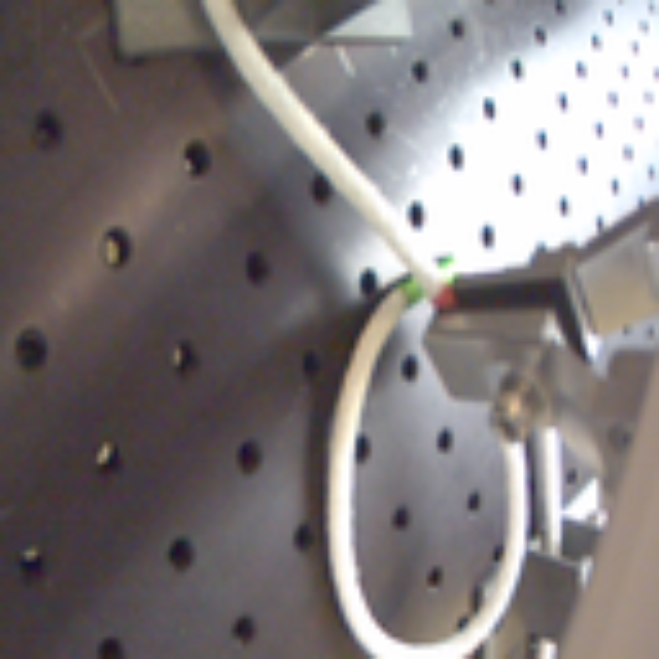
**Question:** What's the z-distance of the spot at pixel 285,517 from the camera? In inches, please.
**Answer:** Roughly 5.3 inches.

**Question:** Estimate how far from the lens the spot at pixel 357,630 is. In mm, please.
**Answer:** 144 millimeters from the camera.

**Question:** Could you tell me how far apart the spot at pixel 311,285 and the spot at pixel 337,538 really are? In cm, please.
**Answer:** I get 5.0 centimeters.

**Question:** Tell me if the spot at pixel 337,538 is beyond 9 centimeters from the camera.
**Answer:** Yes.

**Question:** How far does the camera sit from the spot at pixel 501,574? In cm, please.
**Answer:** Looks like 16.6 centimeters.

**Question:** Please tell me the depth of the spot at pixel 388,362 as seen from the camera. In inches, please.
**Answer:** Roughly 6.0 inches.

